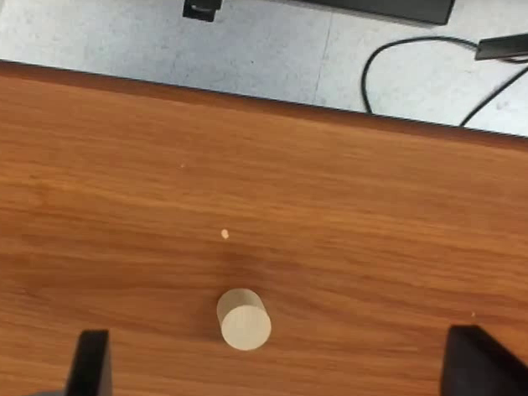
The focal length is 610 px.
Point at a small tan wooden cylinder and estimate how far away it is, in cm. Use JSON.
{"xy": [246, 324], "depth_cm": 35.9}
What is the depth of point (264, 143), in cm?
36.6
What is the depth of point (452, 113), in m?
1.129
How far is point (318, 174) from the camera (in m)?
0.372
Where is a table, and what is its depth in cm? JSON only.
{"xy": [110, 188], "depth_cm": 37.4}
